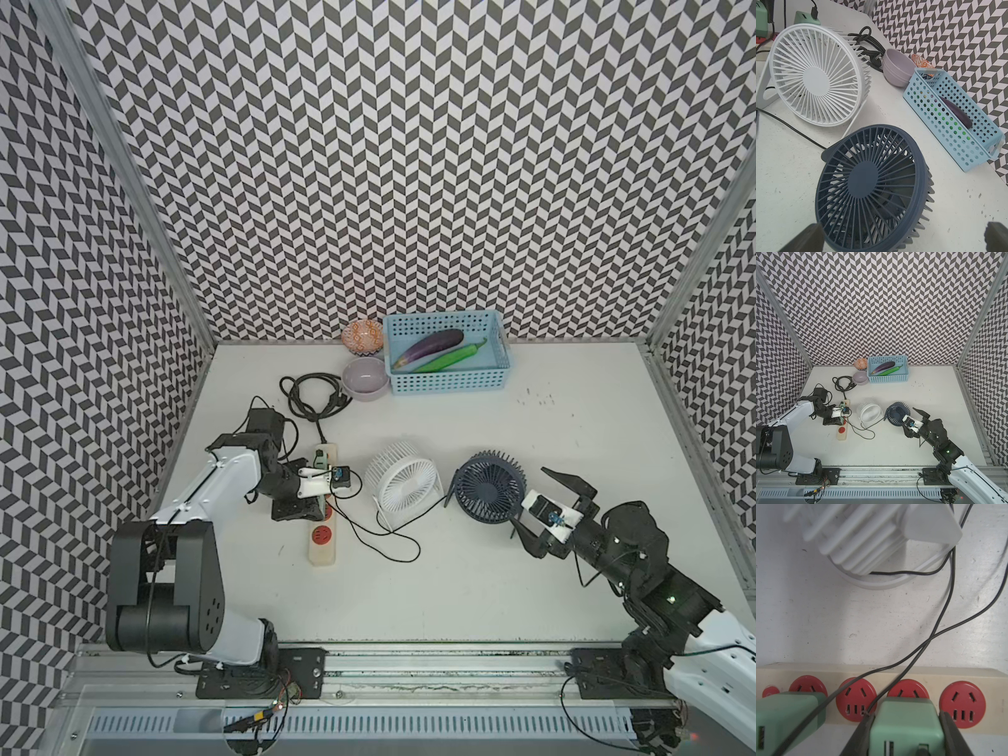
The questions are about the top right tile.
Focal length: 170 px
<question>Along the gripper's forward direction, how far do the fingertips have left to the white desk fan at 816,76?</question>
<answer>174 mm</answer>
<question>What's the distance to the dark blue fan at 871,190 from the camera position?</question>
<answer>165 mm</answer>
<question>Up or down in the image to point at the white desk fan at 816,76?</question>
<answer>up</answer>
